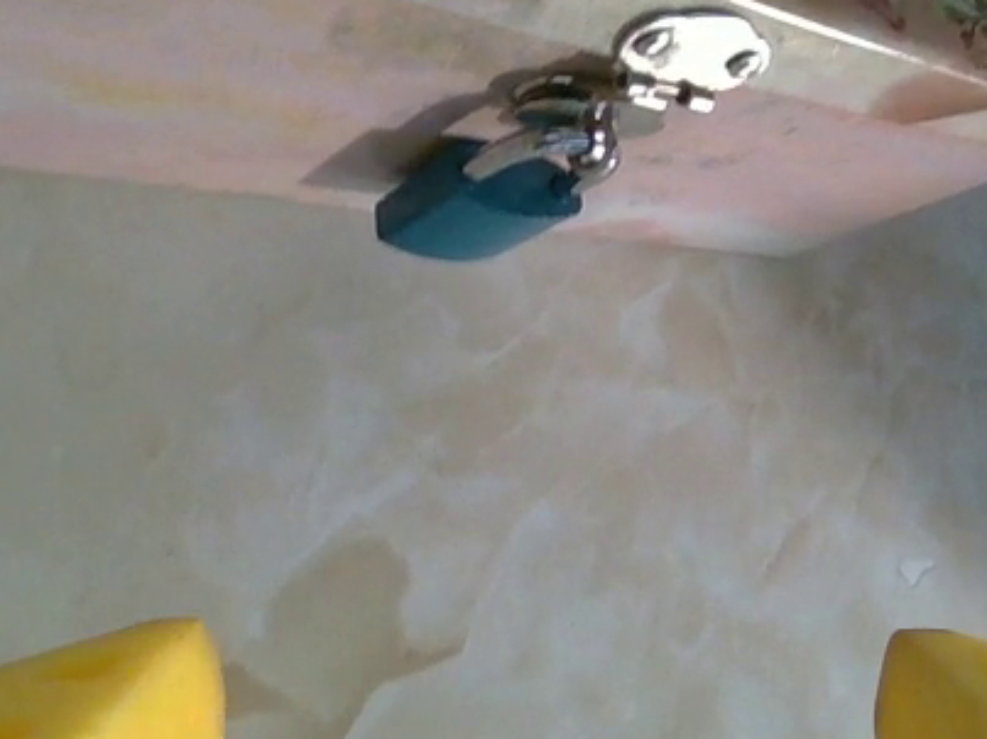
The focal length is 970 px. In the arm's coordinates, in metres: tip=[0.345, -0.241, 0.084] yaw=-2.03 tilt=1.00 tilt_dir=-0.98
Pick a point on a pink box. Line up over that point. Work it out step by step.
Pink box: at (145, 50)
Where the gripper would land: (272, 677)
Error right in the picture ~ -0.043 m
Error up in the picture ~ 0.067 m
Picture right, in the arm's axes = (cos(yaw), sin(yaw)) = (cos(-2.03), sin(-2.03)) = (-0.443, -0.896)
Picture up, in the arm's axes = (-sin(yaw), cos(yaw)) = (0.896, -0.443)
Move = error right * picture right + error up * picture up = -0.043 * (-0.443, -0.896) + 0.067 * (0.896, -0.443) = (0.079, 0.009) m
Target = tip + move = (0.345, -0.241) + (0.079, 0.009) = (0.424, -0.232) m
Distance to move = sqrt(0.079**2 + 0.009**2) = 0.080 m
Lined up before the move (within 0.02 m)? 0.080 >= 0.02, so no
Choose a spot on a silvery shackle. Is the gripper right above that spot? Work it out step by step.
Silvery shackle: at (564, 133)
Where the gripper would land: (272, 677)
Error right in the picture ~ 0.009 m
Error up in the picture ~ 0.070 m
Picture right, in the arm's axes = (cos(yaw), sin(yaw)) = (cos(-2.03), sin(-2.03)) = (-0.443, -0.896)
Picture up, in the arm's axes = (-sin(yaw), cos(yaw)) = (0.896, -0.443)
Move = error right * picture right + error up * picture up = 0.009 * (-0.443, -0.896) + 0.070 * (0.896, -0.443) = (0.059, -0.039) m
Target = tip + move = (0.345, -0.241) + (0.059, -0.039) = (0.404, -0.280) m
Distance to move = sqrt(0.059**2 + (-0.039)**2) = 0.071 m
Lined up (within 0.02 m)? 0.071 >= 0.02, so no
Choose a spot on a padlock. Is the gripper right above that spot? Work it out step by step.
Padlock: at (481, 206)
Where the gripper would land: (272, 677)
Error right in the picture ~ 0.008 m
Error up in the picture ~ 0.067 m
Picture right, in the arm's axes = (cos(yaw), sin(yaw)) = (cos(-2.03), sin(-2.03)) = (-0.443, -0.896)
Picture up, in the arm's axes = (-sin(yaw), cos(yaw)) = (0.896, -0.443)
Move = error right * picture right + error up * picture up = 0.008 * (-0.443, -0.896) + 0.067 * (0.896, -0.443) = (0.056, -0.037) m
Target = tip + move = (0.345, -0.241) + (0.056, -0.037) = (0.401, -0.278) m
Distance to move = sqrt(0.056**2 + (-0.037)**2) = 0.067 m
Lined up (within 0.02 m)? 0.067 >= 0.02, so no
